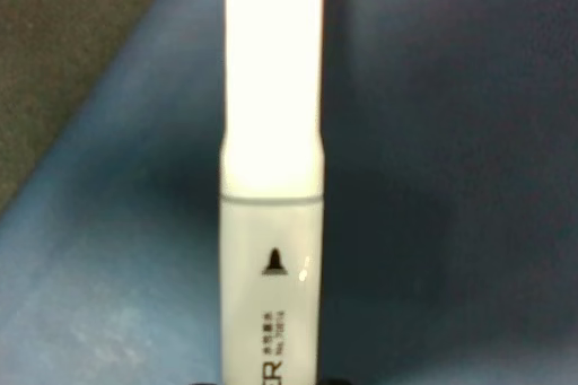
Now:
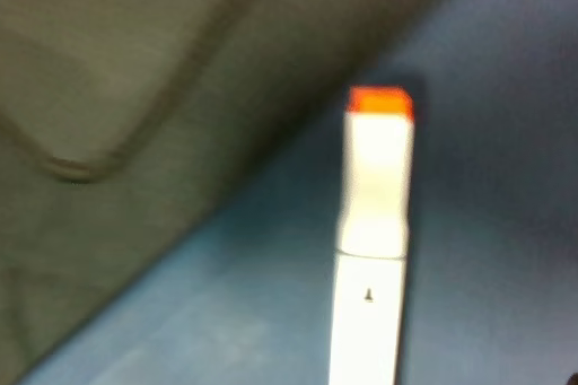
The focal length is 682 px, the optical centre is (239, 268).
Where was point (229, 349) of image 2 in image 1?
[99, 352]
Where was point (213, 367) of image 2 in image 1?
[84, 378]
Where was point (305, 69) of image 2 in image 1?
out of view
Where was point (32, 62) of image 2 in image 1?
out of view
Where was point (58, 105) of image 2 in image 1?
out of view
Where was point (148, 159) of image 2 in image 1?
out of view
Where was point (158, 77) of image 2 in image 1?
out of view
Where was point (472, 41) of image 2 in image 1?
out of view
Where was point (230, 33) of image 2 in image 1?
out of view
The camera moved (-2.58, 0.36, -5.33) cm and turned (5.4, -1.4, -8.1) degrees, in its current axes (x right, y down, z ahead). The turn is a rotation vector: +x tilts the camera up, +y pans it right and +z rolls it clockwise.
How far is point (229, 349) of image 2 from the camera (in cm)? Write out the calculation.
Same point in image 1: (99, 352)
Lens distortion: small
Without the rotation = (99, 352) rotated by (-5.4, 1.4, 8.1) degrees = (99, 398)
Disparity in x = 99 − 229 = -130 px
Pixels from centre = 99 − 239 = -140 px
Depth = (focal length × move right − pixels from centre × move ahead) ÷ disparity = (682 × (-2.58) − (-140) × (-5.33)) ÷ (-130) = (-1759.56 − 746.2) ÷ (-130) = -2505.76 ÷ (-130) = 19.3 cm
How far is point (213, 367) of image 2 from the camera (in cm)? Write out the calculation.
Same point in image 1: (84, 378)
Lens distortion: small
Without the rotation = (84, 378) rotated by (-5.4, 1.4, 8.1) degrees = (80, 422)
Disparity in x = 80 − 213 = -133 px
Pixels from centre = 80 − 239 = -159 px
Depth = (focal length × move right − pixels from centre × move ahead) ÷ disparity = (682 × (-2.58) − (-159) × (-5.33)) ÷ (-133) = (-1759.56 − 847.47) ÷ (-133) = -2607.03 ÷ (-133) = 19.6 cm
